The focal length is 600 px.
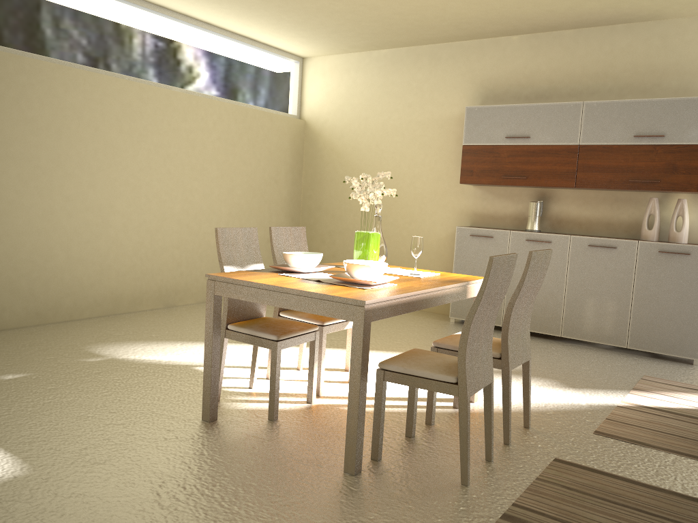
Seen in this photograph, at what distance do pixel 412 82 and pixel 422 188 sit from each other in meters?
1.22

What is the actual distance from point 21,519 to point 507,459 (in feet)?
6.92

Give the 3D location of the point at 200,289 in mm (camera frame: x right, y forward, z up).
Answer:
(-1619, 6603, -302)

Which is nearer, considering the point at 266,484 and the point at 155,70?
the point at 266,484

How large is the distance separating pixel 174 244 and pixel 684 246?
4.78m

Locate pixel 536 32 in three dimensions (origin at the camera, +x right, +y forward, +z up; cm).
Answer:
(187, 603, 229)

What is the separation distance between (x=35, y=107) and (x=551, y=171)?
179 inches

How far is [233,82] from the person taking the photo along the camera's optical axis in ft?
22.4

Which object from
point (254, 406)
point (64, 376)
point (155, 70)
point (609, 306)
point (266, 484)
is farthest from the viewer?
point (155, 70)

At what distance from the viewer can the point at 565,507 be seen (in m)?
2.50

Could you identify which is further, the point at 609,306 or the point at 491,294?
the point at 609,306

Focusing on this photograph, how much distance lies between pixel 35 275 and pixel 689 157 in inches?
219

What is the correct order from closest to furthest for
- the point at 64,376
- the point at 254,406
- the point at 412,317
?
the point at 254,406 → the point at 64,376 → the point at 412,317

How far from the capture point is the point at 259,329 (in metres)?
3.34

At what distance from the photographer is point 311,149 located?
304 inches

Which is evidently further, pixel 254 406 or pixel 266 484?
pixel 254 406

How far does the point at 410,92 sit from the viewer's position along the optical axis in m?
6.90

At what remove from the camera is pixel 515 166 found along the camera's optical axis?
232 inches

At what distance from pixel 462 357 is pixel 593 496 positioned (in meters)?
0.83

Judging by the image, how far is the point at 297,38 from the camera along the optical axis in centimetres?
680

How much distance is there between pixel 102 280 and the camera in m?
5.60

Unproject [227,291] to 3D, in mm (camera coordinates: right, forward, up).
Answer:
(-620, 3082, -155)

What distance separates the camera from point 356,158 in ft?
24.1
